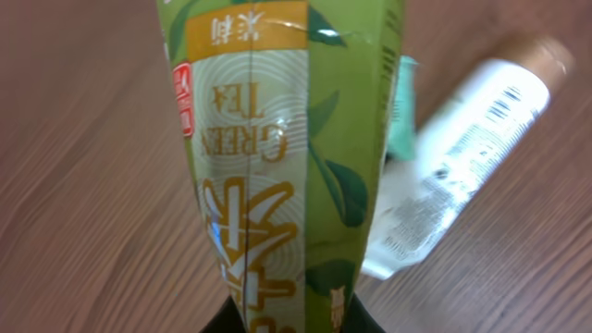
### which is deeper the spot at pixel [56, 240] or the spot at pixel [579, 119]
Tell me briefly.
The spot at pixel [56, 240] is further.

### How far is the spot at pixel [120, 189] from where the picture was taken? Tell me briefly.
Roughly 27.0cm.

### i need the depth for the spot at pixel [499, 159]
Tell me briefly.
21.2cm.

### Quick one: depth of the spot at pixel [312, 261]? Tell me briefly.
About 6.0cm from the camera.

